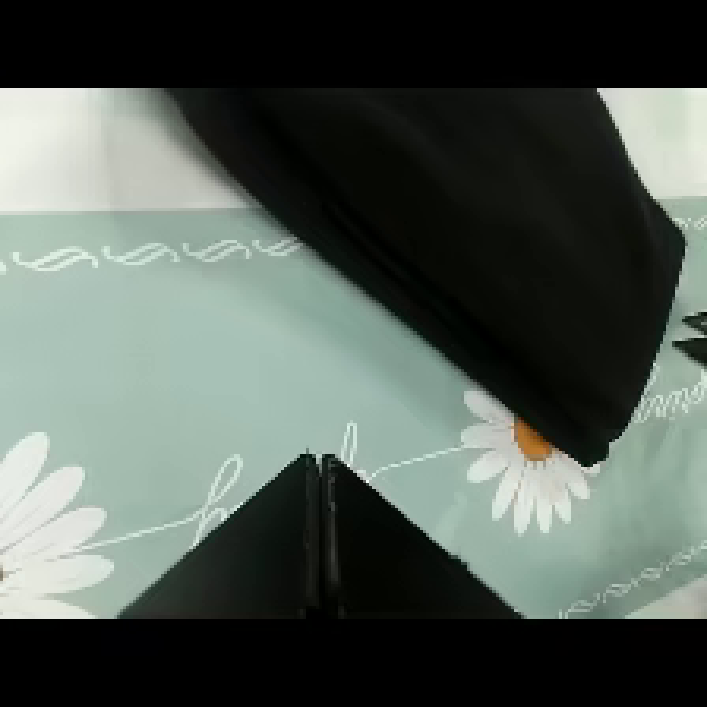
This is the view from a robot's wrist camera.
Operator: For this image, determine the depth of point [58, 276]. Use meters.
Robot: Roughly 0.298 m from the viewpoint.
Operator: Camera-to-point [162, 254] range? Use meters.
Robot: It's about 0.323 m away.
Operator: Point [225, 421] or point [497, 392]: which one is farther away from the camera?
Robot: It's point [497, 392].
